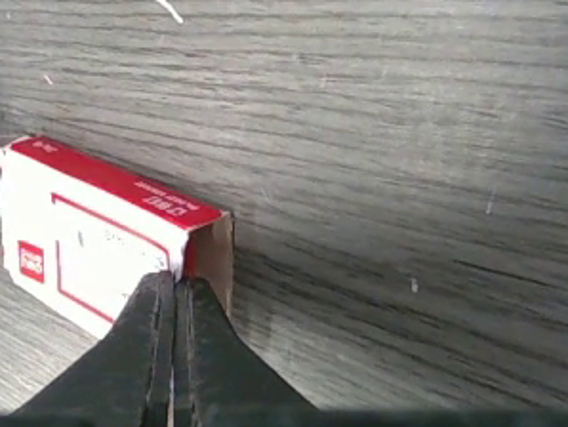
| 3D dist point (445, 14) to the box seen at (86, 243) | 90 mm. |
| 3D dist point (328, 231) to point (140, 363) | 47 mm. |
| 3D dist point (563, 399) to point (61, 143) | 124 mm. |
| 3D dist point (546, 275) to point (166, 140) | 79 mm. |
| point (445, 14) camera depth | 108 mm. |
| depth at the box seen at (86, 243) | 159 mm. |
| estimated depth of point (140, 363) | 96 mm. |
